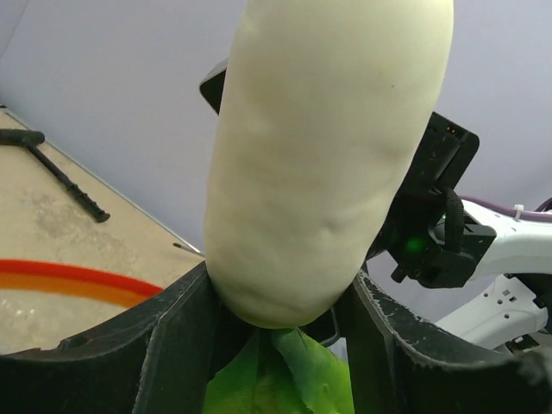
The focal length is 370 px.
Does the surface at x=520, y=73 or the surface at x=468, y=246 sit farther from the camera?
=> The surface at x=520, y=73
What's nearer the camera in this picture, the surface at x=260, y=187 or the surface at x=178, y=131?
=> The surface at x=260, y=187
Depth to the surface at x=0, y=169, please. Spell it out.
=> Fifty-four centimetres
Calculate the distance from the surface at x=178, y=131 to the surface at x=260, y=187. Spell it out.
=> Sixty-four centimetres
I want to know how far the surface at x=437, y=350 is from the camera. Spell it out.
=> Seven centimetres
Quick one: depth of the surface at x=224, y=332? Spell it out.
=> Thirteen centimetres
